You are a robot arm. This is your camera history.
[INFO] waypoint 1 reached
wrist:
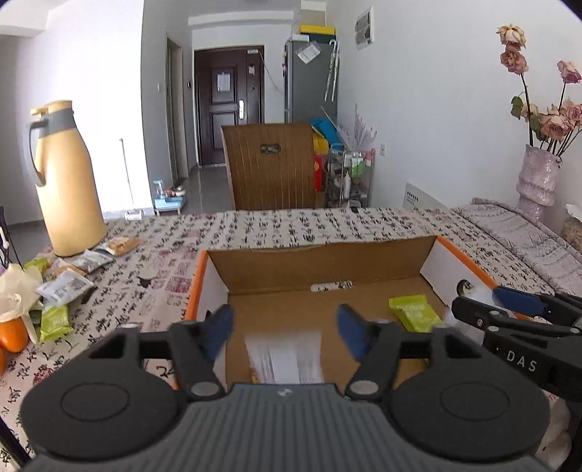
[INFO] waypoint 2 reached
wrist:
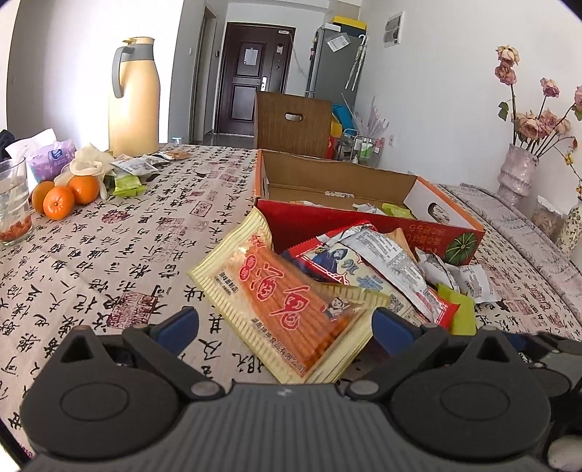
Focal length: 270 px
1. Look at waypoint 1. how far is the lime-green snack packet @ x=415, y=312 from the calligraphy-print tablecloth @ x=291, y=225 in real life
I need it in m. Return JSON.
{"estimate_m": 0.324}
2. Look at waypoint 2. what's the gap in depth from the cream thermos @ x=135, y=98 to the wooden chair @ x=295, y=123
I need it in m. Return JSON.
{"estimate_m": 0.709}
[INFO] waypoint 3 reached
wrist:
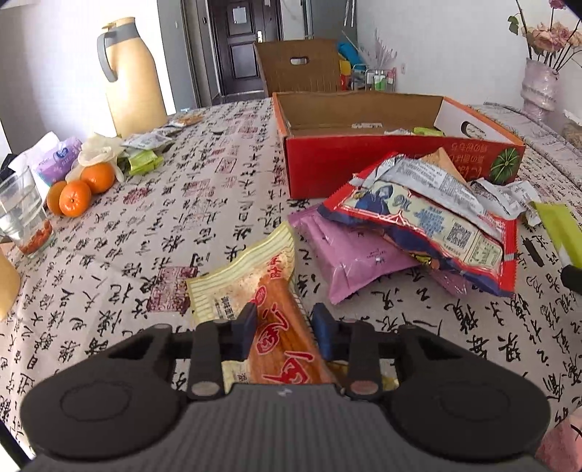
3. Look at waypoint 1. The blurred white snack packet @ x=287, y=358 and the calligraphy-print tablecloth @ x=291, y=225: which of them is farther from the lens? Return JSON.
{"estimate": "calligraphy-print tablecloth"}
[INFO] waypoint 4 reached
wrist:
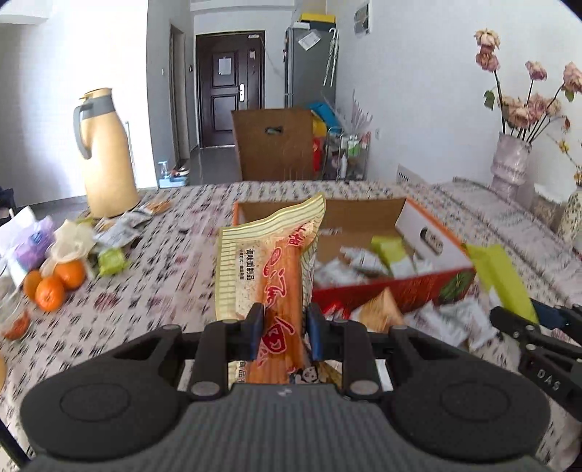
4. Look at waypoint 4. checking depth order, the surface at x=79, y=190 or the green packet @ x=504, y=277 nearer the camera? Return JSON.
{"estimate": "green packet @ x=504, y=277"}
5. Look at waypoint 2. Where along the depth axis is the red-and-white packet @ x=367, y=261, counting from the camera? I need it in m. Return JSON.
{"estimate_m": 0.215}
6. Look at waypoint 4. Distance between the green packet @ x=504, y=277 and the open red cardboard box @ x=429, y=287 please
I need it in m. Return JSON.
{"estimate_m": 0.127}
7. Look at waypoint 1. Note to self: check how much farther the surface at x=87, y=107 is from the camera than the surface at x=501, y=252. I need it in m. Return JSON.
{"estimate_m": 1.473}
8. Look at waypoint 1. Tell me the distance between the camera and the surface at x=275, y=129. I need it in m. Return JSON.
{"estimate_m": 1.082}
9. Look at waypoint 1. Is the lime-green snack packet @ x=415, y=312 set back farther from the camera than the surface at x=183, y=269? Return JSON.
{"estimate": false}
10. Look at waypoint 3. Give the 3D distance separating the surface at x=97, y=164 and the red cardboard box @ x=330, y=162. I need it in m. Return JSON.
{"estimate_m": 0.337}
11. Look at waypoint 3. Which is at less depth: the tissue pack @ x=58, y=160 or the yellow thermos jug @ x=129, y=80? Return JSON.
{"estimate": "tissue pack"}
